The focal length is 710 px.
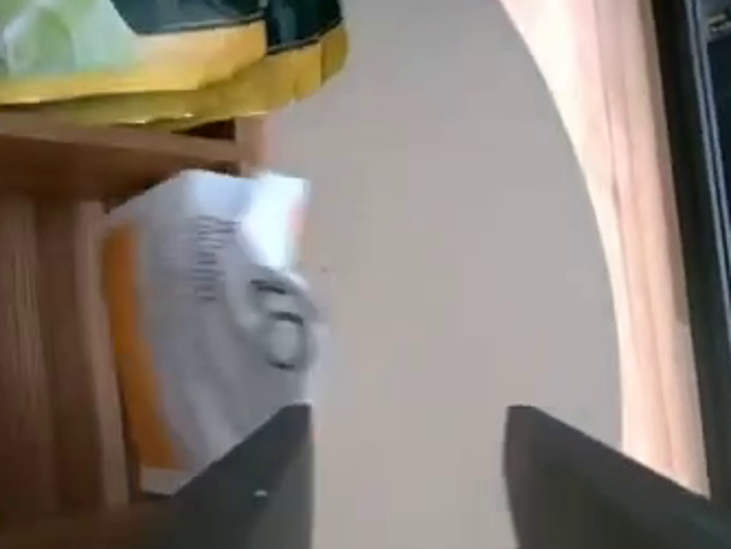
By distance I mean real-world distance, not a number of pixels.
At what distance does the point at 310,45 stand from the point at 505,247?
168mm

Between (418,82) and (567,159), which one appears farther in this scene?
(567,159)

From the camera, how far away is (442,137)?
0.279m

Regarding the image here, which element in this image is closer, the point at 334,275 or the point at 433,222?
the point at 334,275

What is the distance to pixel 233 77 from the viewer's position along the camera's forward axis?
5.57 inches

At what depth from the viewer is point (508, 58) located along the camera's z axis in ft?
1.040

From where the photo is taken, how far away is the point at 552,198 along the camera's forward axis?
12.73 inches

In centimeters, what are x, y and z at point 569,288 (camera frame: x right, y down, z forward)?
(9.1, 0.7, 32.0)

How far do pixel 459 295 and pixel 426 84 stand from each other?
0.268ft

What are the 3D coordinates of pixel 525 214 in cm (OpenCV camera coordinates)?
(6.8, -2.5, 30.7)

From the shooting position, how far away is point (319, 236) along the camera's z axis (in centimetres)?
23.0

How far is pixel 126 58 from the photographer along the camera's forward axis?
0.449 ft

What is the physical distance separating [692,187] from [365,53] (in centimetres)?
23.7

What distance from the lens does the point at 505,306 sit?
0.288 m

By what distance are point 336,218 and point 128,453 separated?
104 millimetres

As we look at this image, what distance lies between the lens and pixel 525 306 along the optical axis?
0.974 feet

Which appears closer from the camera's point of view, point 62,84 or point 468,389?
point 62,84
